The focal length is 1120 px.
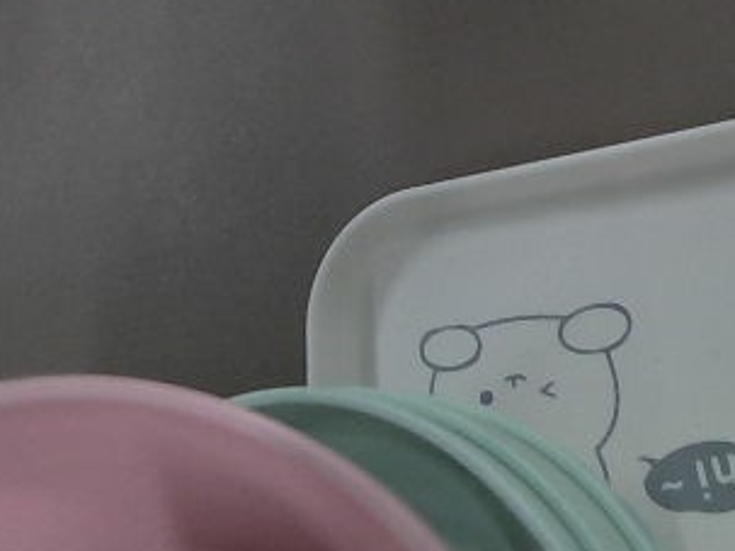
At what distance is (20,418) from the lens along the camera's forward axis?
0.651ft

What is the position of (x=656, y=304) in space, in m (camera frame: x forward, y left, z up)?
(0.265, -0.069, -0.007)

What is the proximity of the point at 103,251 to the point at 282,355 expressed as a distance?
0.08 meters

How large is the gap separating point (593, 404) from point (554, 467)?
0.07 m

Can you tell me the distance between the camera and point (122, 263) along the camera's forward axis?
1.217 ft

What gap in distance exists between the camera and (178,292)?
1.165ft

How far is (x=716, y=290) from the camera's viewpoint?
0.26 meters

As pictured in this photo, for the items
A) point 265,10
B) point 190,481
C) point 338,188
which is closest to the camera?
point 190,481

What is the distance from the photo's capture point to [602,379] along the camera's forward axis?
269 millimetres

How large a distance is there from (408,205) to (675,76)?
78 millimetres

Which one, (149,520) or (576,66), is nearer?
(149,520)

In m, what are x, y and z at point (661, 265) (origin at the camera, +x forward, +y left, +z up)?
(0.265, -0.071, 0.002)

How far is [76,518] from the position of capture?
0.668 feet

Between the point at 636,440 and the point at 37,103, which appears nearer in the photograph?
the point at 636,440

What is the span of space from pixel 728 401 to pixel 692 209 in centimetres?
4.7

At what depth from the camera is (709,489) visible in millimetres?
250

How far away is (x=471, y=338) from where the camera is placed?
0.29 m

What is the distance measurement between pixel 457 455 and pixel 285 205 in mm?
151

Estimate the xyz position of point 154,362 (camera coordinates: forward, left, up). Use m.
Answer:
(0.355, 0.065, -0.027)

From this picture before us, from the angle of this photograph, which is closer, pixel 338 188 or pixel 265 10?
pixel 338 188

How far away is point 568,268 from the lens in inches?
10.98

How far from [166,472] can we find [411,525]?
0.143 feet

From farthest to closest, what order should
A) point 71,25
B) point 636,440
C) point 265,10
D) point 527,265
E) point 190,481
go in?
point 71,25 > point 265,10 > point 527,265 > point 636,440 > point 190,481
